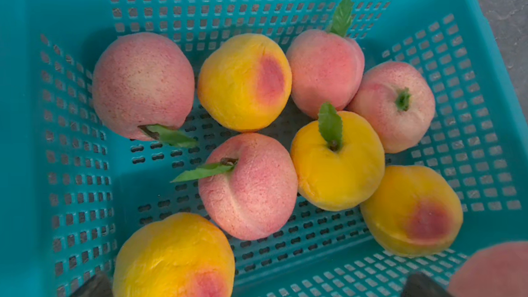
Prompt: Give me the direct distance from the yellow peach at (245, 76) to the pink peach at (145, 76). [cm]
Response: 6.8 centimeters

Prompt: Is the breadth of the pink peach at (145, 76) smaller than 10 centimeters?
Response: Yes

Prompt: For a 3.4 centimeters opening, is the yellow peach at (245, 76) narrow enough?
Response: No

